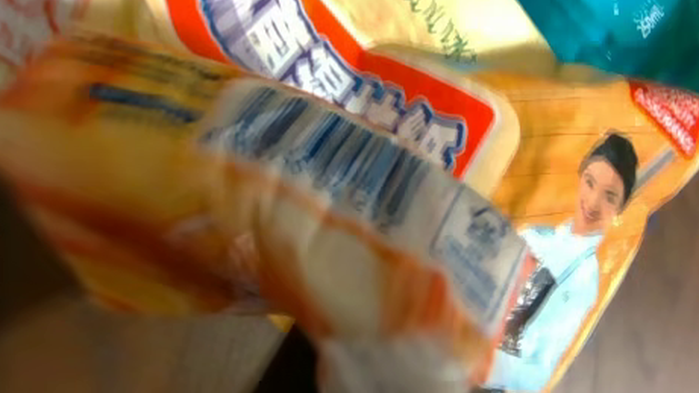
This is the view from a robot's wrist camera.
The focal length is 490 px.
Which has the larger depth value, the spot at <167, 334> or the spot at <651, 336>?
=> The spot at <651, 336>
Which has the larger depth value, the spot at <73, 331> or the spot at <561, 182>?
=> The spot at <73, 331>
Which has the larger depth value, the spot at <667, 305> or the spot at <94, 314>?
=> The spot at <667, 305>
